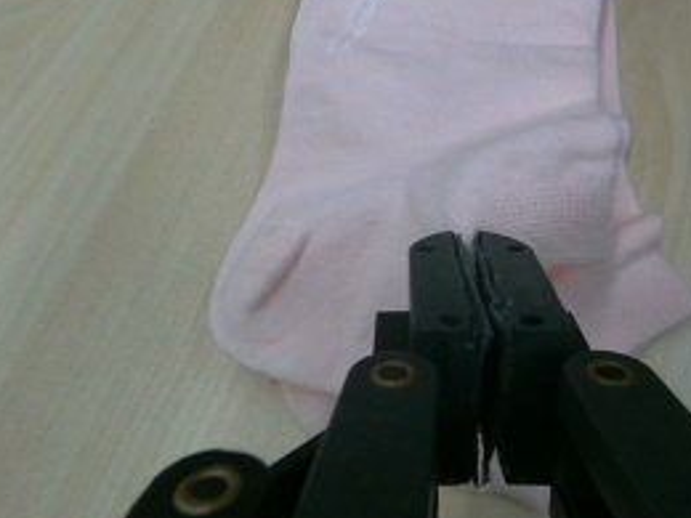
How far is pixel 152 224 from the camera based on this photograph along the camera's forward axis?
159 millimetres

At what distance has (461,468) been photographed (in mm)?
77

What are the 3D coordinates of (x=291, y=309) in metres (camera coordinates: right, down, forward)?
(-0.011, 0.011, 0.130)

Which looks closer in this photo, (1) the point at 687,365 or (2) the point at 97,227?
(1) the point at 687,365

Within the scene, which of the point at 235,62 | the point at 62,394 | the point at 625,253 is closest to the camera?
the point at 625,253

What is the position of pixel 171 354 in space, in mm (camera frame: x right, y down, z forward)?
(-41, 23, 147)

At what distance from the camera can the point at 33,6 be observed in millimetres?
187

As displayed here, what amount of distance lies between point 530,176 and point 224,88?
99 mm

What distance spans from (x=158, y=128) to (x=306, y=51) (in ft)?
0.15

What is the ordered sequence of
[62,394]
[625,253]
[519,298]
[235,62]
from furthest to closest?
1. [235,62]
2. [62,394]
3. [625,253]
4. [519,298]

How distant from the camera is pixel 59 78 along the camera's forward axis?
177 millimetres

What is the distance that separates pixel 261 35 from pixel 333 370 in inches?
4.19

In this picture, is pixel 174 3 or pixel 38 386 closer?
pixel 38 386

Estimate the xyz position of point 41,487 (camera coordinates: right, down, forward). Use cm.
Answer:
(-6.8, 5.1, 14.1)

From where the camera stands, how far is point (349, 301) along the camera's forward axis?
12.6cm

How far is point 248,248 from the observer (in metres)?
0.14

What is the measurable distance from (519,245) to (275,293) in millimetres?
58

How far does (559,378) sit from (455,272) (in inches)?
0.97

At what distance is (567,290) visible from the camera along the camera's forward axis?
0.12m

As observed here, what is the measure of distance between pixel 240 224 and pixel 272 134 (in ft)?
0.09

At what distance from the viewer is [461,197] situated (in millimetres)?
112

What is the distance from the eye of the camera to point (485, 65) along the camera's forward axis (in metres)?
0.14

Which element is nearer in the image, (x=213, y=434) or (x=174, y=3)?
(x=213, y=434)
